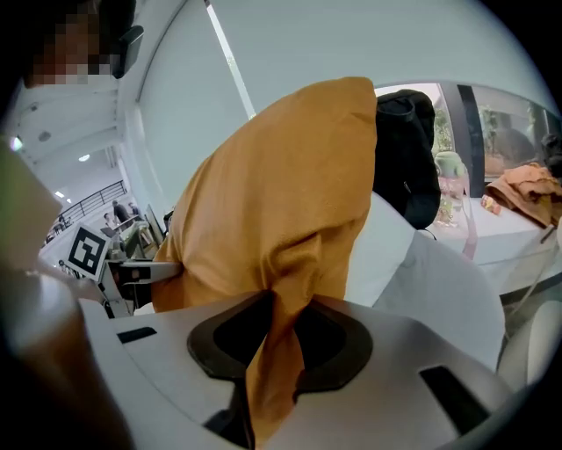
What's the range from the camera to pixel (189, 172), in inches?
34.0 in
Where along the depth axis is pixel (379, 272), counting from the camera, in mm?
158 mm
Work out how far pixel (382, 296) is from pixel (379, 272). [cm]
4.0 cm
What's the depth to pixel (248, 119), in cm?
47.4 cm
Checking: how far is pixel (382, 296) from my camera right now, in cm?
15.6 cm
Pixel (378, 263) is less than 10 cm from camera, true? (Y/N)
N
